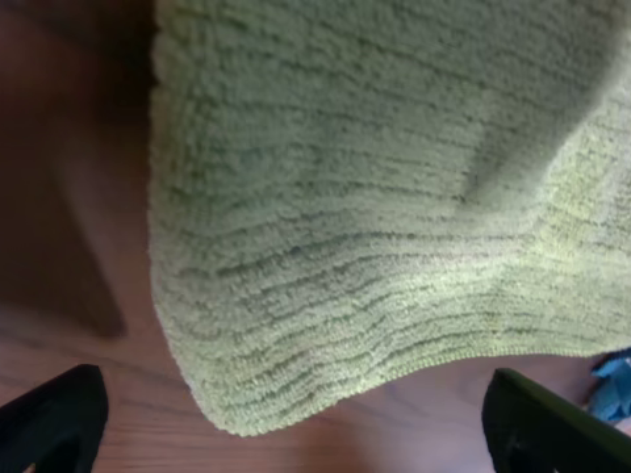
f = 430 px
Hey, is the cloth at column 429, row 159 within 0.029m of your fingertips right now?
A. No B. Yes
A
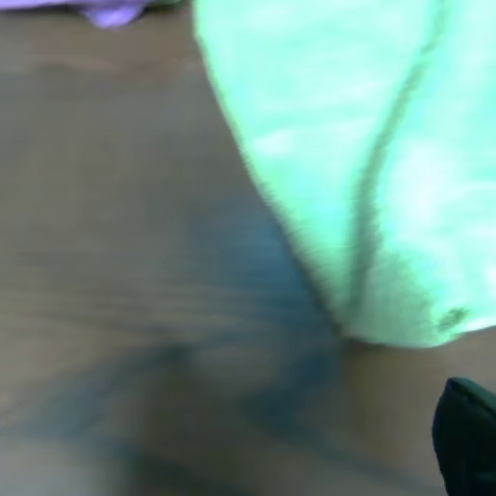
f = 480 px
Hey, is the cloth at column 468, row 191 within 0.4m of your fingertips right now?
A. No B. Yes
B
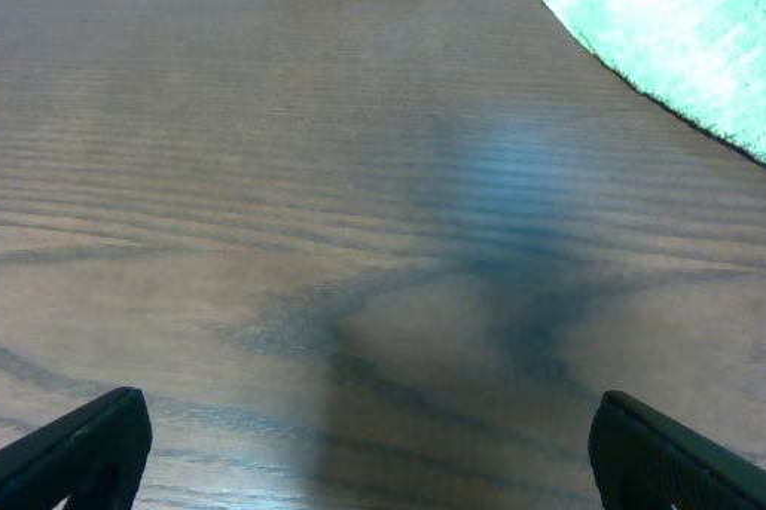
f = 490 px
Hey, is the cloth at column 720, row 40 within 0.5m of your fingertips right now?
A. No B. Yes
B
